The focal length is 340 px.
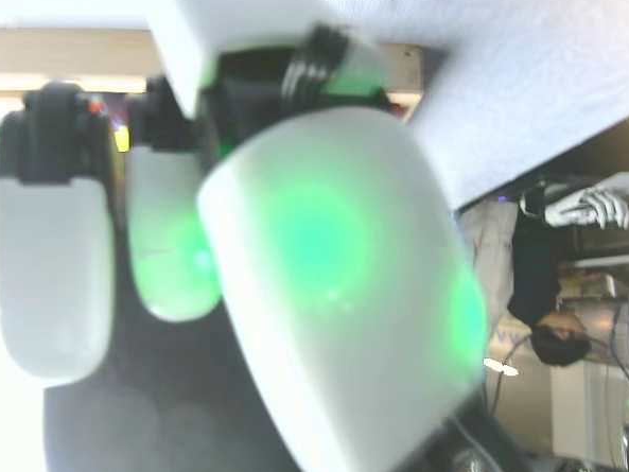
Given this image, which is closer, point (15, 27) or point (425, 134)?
point (15, 27)

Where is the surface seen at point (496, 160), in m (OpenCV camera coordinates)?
(0.198, -0.082, 0.366)

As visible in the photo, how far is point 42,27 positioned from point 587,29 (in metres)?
0.290

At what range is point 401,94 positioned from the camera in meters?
0.189

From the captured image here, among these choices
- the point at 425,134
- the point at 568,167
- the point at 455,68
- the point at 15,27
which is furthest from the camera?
the point at 568,167

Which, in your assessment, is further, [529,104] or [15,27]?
[529,104]

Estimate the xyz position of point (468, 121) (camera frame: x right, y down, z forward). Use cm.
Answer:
(12.8, -9.6, 28.1)

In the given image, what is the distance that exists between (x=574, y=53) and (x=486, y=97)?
0.057 m

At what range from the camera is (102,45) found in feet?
0.535

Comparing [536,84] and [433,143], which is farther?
[433,143]

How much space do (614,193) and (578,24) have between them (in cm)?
116.2

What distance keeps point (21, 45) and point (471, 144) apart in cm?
33.9

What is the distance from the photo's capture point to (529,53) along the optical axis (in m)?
0.204

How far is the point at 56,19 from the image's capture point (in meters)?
0.154

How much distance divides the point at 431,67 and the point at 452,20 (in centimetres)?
3.7

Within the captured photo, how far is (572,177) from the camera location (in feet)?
3.480

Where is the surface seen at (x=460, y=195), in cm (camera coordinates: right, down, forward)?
(21.4, -5.9, 49.5)

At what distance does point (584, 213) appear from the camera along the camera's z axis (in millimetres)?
1078

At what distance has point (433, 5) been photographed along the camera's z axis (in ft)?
0.556

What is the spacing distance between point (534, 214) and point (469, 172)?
107.6 centimetres

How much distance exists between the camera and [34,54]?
0.155 meters

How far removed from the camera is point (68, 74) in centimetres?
15.8

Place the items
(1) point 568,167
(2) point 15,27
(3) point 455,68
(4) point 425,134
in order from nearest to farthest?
1. (2) point 15,27
2. (3) point 455,68
3. (4) point 425,134
4. (1) point 568,167
